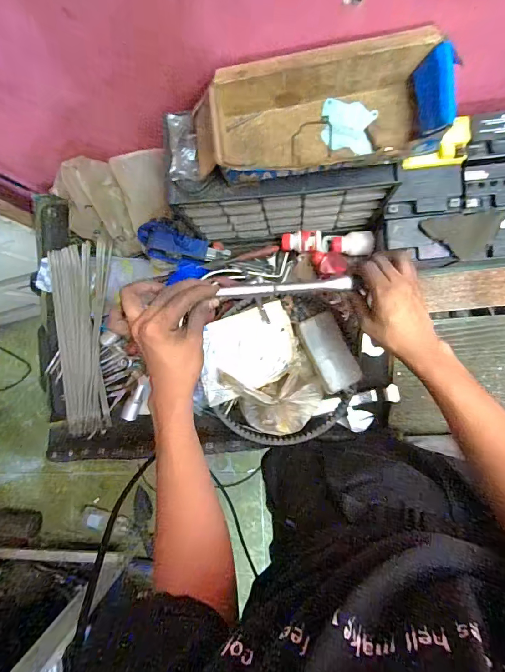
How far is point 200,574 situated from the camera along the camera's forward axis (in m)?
0.381

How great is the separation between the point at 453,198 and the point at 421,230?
64 millimetres

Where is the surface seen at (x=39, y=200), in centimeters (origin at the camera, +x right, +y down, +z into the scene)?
(-40.4, -25.8, 67.3)

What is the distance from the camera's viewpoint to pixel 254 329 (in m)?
0.574

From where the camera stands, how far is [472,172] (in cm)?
51.6

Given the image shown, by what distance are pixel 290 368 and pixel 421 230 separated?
28.8 cm

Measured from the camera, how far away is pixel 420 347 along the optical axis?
426 millimetres

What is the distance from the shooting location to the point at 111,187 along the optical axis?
610mm

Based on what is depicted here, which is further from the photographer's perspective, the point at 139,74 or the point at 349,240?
the point at 349,240

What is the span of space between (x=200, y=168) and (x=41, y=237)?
0.440 m

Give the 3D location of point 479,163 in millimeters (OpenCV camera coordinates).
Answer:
(329, -250, 513)

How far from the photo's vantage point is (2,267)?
1.020 metres

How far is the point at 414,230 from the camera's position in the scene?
1.748 feet

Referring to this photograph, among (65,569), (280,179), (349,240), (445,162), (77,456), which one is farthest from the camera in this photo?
(65,569)

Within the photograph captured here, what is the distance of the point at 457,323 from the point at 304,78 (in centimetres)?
46.4

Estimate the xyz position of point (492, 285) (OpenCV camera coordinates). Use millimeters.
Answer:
(417, -88, 617)

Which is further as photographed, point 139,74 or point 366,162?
point 139,74

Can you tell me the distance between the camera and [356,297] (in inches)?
19.20

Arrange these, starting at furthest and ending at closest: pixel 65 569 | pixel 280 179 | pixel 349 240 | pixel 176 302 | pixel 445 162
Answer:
pixel 65 569 > pixel 349 240 > pixel 445 162 > pixel 280 179 > pixel 176 302

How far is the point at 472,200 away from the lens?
1.716 feet

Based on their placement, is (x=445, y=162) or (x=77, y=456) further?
(x=77, y=456)

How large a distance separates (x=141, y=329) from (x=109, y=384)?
0.342m

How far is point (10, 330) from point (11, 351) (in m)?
0.091
